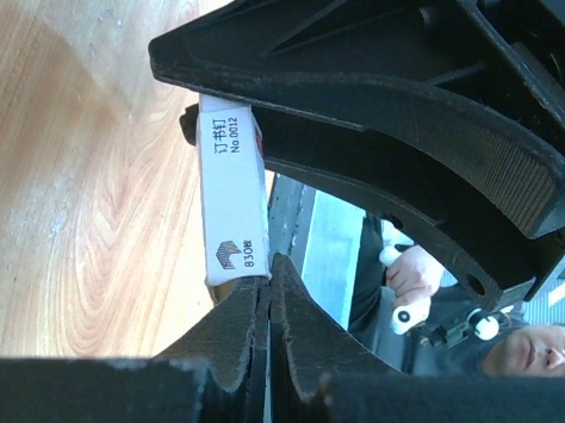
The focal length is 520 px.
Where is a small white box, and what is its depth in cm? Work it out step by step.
Position in the image: (229, 137)
Opposite edges: (201, 191), (265, 187)
Size in the image = sqrt((265 - 201)^2 + (191 - 187)^2) = 64 px
Physical size ≈ 1.7 cm
Depth = focal length * physical size / size in the image = 520 * 1.7 / 64 = 13.8 cm
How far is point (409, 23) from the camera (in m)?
0.134
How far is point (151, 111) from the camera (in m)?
0.193
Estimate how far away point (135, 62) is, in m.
0.179
